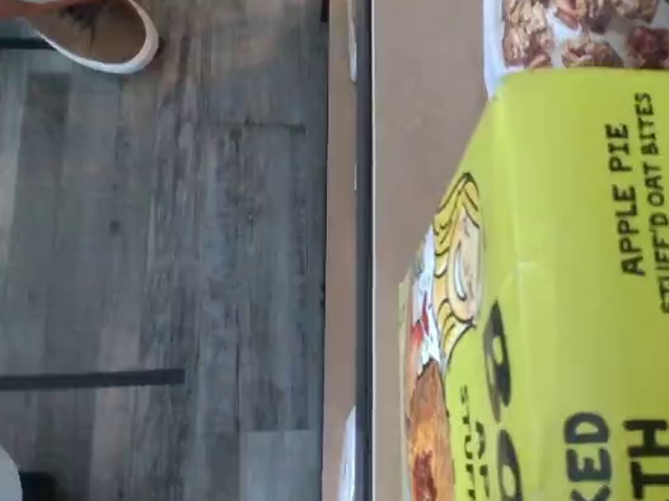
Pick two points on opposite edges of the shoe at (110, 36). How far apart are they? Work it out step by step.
Real size ≈ 13.1 cm
Opposite edges: (56, 49), (154, 27)
Size in the image = sqrt((154 - 56)^2 + (49 - 27)^2) = 100 px
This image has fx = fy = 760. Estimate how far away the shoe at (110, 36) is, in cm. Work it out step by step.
Depth = focal length * real size / size in the image = 760 * 13.1 / 100 = 99.6 cm
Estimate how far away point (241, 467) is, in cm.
94.4
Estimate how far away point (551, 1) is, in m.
0.253
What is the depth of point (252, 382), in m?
0.975
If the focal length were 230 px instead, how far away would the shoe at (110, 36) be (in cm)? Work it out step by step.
Depth = focal length * real size / size in the image = 230 * 13.1 / 100 = 30.1 cm
